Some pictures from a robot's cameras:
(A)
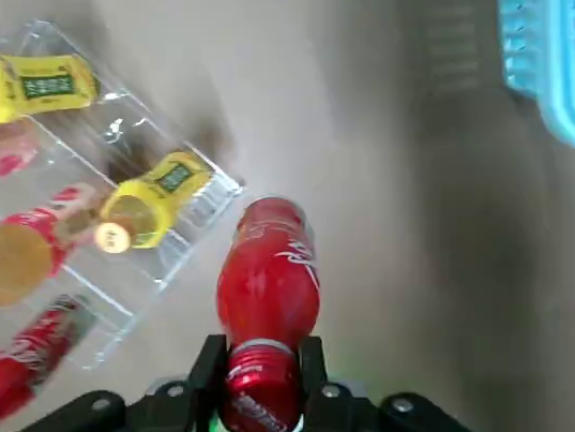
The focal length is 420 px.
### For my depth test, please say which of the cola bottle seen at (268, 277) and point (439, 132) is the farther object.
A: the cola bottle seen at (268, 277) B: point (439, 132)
B

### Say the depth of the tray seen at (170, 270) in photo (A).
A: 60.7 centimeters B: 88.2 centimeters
A

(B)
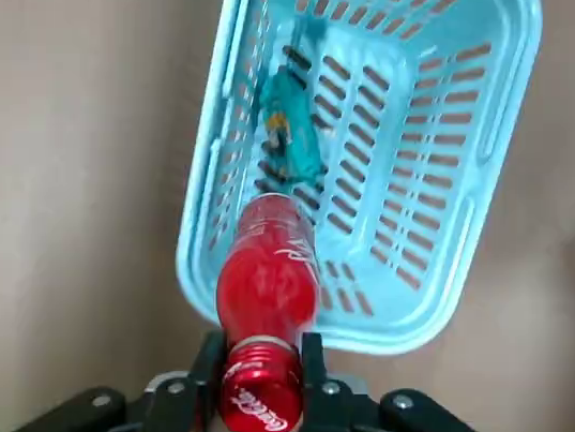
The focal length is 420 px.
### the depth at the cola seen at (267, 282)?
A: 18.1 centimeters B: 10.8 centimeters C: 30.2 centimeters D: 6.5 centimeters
A

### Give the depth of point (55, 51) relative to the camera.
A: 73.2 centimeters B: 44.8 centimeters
B

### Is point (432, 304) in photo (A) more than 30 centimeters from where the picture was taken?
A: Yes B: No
A

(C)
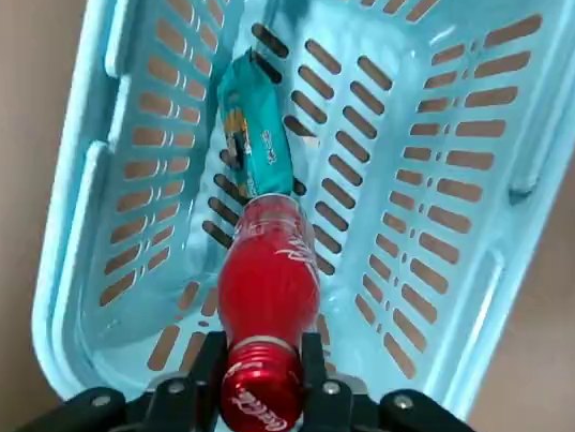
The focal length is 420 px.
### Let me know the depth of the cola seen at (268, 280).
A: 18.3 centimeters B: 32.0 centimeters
A

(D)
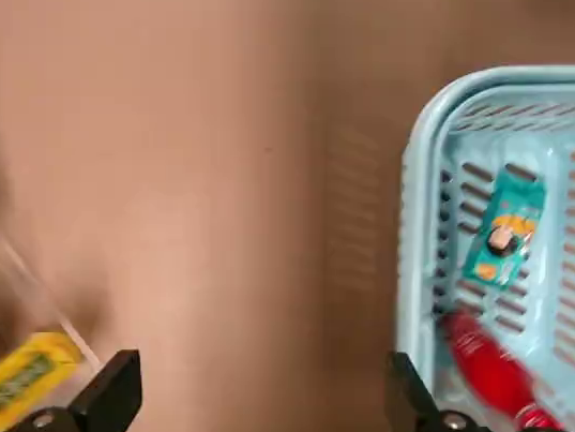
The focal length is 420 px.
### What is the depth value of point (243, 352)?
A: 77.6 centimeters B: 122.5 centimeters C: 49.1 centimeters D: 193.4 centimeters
C

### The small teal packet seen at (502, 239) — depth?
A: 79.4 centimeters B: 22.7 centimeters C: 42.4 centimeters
C

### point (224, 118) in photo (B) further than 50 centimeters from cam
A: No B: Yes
A

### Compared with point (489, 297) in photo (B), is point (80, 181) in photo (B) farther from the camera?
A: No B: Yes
A

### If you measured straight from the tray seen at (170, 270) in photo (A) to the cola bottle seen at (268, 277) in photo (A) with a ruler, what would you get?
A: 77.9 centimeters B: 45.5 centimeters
B

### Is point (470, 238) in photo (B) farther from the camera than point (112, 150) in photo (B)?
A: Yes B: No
B

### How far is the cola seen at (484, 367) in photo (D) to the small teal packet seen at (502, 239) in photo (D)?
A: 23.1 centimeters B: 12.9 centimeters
B

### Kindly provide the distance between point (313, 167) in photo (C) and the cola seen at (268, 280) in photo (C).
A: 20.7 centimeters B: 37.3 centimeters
A

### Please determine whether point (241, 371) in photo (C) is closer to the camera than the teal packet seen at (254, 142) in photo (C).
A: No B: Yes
B

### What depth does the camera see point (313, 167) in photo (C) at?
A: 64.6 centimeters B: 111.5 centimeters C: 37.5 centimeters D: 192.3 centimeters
C

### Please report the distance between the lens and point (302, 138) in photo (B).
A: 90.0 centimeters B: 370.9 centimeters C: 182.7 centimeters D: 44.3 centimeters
D

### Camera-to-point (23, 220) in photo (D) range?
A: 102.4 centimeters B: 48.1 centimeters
B

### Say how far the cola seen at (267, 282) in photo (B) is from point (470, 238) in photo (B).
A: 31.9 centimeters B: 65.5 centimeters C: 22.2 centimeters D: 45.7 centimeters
C

